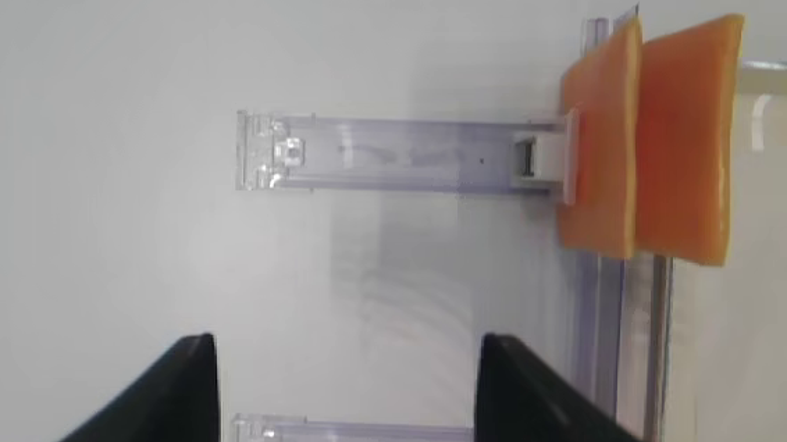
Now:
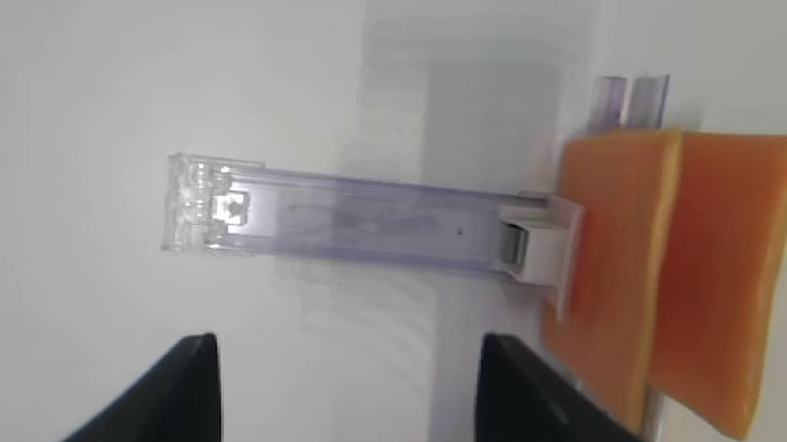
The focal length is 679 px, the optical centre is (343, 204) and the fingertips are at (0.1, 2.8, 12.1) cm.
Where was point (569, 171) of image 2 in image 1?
[566, 94]
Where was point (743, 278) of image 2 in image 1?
[704, 138]
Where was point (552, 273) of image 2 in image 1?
[558, 169]
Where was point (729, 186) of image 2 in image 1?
[685, 69]
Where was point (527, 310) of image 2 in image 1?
[546, 220]
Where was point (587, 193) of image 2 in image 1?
[578, 99]
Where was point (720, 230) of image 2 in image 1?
[683, 106]
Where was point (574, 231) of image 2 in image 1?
[571, 129]
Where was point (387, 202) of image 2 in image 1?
[419, 139]
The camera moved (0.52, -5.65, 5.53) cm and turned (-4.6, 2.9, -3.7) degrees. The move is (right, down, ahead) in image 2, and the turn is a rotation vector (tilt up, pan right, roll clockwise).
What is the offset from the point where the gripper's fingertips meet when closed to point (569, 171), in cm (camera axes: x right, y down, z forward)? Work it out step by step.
In image 1: (566, 94)
Lens distortion: small
With the camera's turn undone = (566, 94) rotated by (4.6, -2.9, 3.7) degrees = (540, 53)
Parallax in y = 53 - 171 = -118 px
Pixels from centre = 53 - 204 = -151 px
Depth = (focal length · move down - pixels from centre · move ahead) / parallax = (679 · (-5.65) - (-151) · 5.53) / (-118) = (-3836.35 - (-835.03)) / (-118) = -3001.32 / (-118) = 25.4 cm
Right of the camera = (x - centre x) · depth / focal length = (569 - 343) · 25.4 / 679 = 8.5 cm
Down from the camera = (y - centre y) · depth / focal length = (171 - 204) · 25.4 / 679 = -1.2 cm
Offset = (right, down, depth) - fingertips = (8.5, -1.2, 25.4) - (0.1, 2.8, 12.1) = (8.4, -4.0, 13.3) cm
Would closing now pinch that exact spot? no
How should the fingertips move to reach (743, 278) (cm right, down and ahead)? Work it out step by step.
In image 1: (704, 138)
Lens distortion: small
With the camera's turn undone = (704, 138) rotated by (4.6, -2.9, 3.7) degrees = (669, 107)
Parallax in y = 107 - 278 = -171 px
Pixels from centre = 107 - 204 = -97 px
Depth = (focal length · move down - pixels from centre · move ahead) / parallax = (679 · (-5.65) - (-97) · 5.53) / (-171) = (-3836.35 - (-536.41)) / (-171) = -3299.94 / (-171) = 19.3 cm
Right of the camera ≈ 11.2 cm
Down from the camera ≈ 2.1 cm
Offset = (right, down, depth) - fingertips = (11.2, 2.1, 19.3) - (0.1, 2.8, 12.1) = (11.1, -0.7, 7.2) cm
Would closing now pinch that exact spot? no
